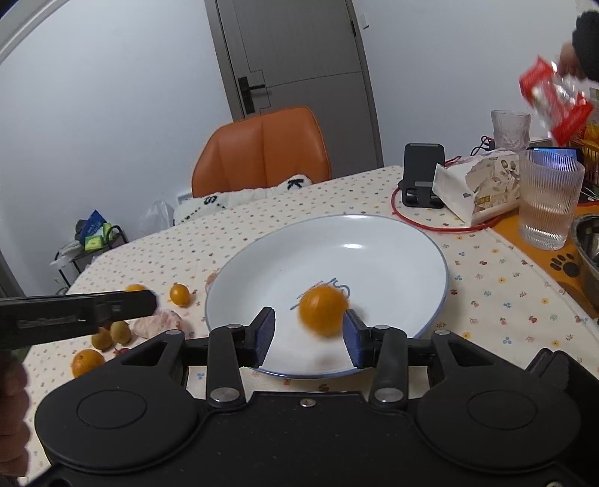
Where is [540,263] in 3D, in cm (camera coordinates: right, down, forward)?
(24.7, 1.8, 22.1)

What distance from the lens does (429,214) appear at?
352 millimetres

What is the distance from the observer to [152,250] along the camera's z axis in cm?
45.8

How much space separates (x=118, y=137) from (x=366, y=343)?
1957 millimetres

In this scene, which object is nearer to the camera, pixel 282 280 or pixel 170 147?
pixel 282 280

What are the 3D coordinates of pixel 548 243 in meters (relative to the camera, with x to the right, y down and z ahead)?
(0.276, -0.005, 0.231)

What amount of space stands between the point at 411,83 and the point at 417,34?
27.1 cm

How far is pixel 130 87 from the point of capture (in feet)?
4.175

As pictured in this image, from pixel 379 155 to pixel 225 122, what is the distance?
102.9 centimetres

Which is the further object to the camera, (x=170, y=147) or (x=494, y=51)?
(x=170, y=147)

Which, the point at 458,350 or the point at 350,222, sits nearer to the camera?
the point at 458,350

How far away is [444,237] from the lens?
0.978ft

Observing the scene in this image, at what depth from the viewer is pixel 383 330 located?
0.322ft

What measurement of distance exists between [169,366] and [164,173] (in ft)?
6.034

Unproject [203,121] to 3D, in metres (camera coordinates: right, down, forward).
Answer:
(-0.637, -0.765, 1.503)

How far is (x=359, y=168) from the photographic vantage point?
5.944 ft

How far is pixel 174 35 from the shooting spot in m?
1.186

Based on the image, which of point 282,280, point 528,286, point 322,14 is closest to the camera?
point 528,286

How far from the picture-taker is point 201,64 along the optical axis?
52.13 inches

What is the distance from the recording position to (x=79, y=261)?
63.12 inches

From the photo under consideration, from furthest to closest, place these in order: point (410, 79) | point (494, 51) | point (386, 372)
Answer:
point (410, 79), point (494, 51), point (386, 372)

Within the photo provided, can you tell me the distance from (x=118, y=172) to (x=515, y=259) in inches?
79.58

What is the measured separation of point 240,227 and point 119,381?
1.339 feet
